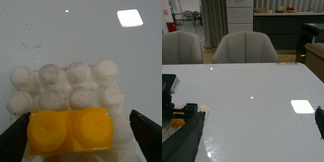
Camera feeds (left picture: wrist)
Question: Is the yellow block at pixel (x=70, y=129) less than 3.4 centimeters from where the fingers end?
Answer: Yes

